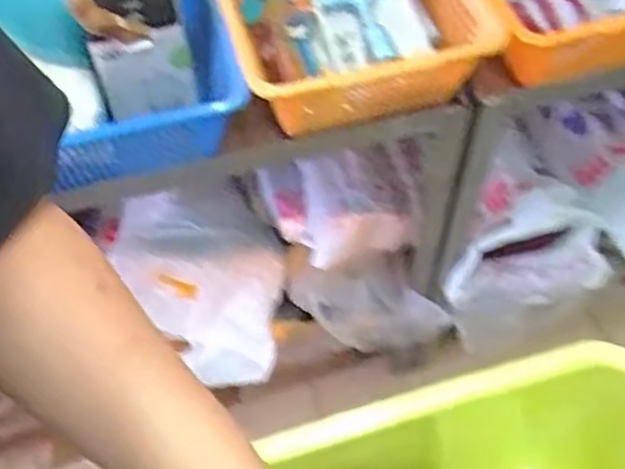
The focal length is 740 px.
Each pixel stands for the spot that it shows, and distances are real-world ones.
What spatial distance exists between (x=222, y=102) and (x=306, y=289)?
0.421 meters

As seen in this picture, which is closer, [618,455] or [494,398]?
[618,455]

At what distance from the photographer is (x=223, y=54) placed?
2.645ft

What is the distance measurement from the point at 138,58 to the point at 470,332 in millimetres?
813

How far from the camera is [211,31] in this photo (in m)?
0.812

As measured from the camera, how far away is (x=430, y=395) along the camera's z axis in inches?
27.11

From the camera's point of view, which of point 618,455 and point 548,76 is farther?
point 548,76

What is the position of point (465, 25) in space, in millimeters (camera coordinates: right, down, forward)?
(182, -249, 883)

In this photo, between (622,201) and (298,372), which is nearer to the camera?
(622,201)

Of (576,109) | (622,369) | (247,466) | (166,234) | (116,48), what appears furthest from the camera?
(576,109)

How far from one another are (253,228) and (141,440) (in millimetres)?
875

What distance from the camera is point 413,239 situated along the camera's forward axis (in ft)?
3.881

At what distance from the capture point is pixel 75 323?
39.0 cm

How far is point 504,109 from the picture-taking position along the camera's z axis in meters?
0.877

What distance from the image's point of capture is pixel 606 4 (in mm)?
946

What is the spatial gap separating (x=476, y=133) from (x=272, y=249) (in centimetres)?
41.1

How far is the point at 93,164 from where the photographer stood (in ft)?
2.621

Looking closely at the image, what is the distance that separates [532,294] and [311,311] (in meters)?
0.396

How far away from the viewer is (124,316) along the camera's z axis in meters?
0.395

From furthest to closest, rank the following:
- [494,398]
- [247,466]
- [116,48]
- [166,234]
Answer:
[166,234], [494,398], [116,48], [247,466]

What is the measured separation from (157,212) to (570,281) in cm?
69.3

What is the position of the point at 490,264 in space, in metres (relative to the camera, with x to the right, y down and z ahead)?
(0.300, 0.050, 1.257)

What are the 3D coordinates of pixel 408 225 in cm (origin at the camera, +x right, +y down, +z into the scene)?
(14.8, -1.4, 115.3)
